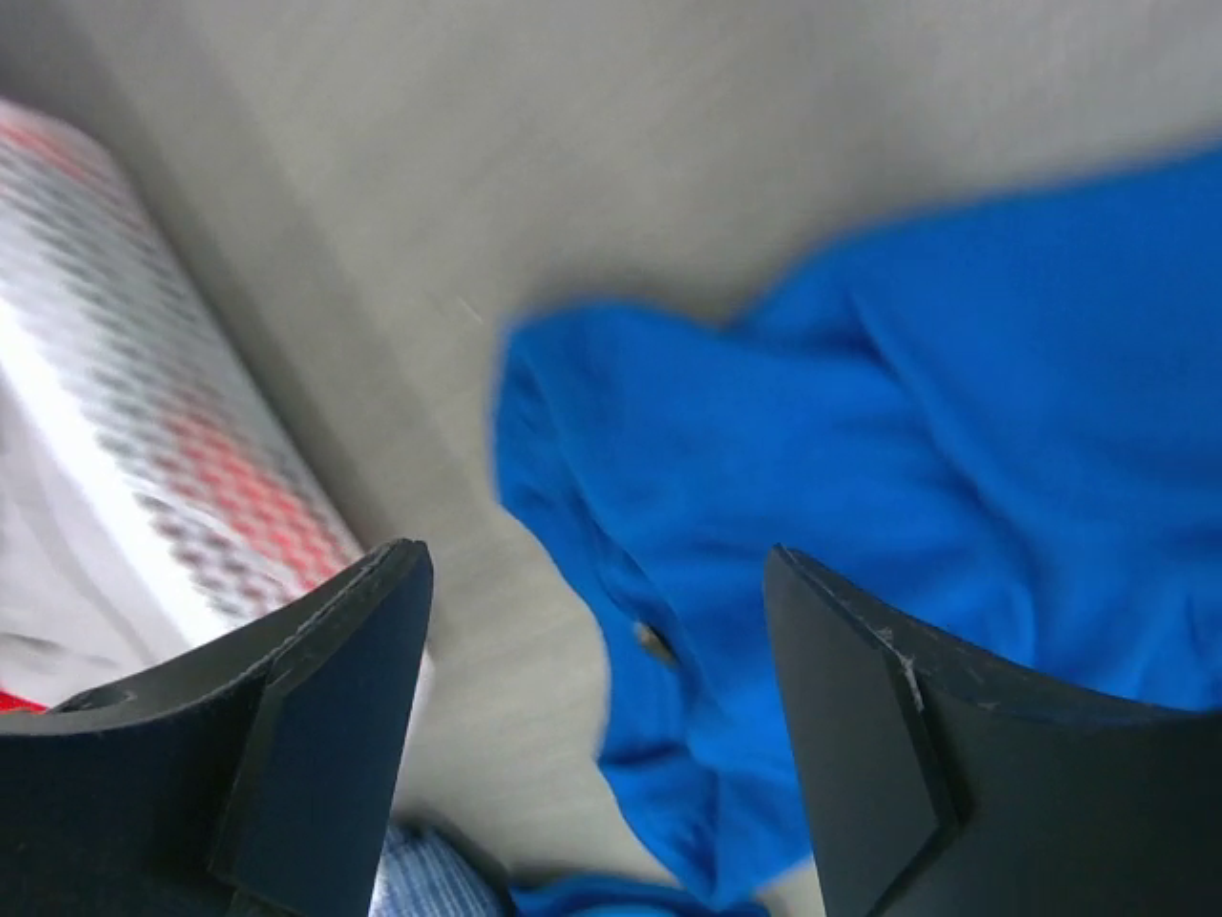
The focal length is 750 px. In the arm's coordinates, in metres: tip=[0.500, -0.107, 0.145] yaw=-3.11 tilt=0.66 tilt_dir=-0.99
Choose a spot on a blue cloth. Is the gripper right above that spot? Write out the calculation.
Blue cloth: at (969, 409)
Going straight down, the gripper lands at: (717, 425)
Error right in the picture ≈ 0.072 m
Error up in the picture ≈ 0.012 m
Picture right, in the arm's axes = (cos(yaw), sin(yaw)) = (cos(-3.11), sin(-3.11)) = (-1.000, -0.032)
Picture up, in the arm's axes = (-sin(yaw), cos(yaw)) = (0.032, -1.000)
Move = error right · picture right + error up · picture up = 0.072 · (-1.000, -0.032) + 0.012 · (0.032, -1.000) = (-0.072, -0.014) m
Goal = tip + move = (0.500, -0.107) + (-0.072, -0.014) = (0.428, -0.121) m
Distance to move = √((-0.072)² + (-0.014)²) = 0.073 m
Lined up (within 0.02 m)? 0.073 ≥ 0.02, so no
